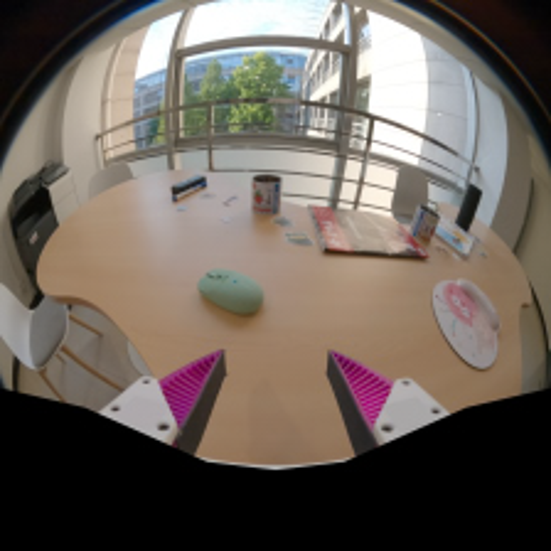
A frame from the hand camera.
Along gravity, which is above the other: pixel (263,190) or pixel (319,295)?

Pixel (263,190).

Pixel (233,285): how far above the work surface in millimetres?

32 mm.

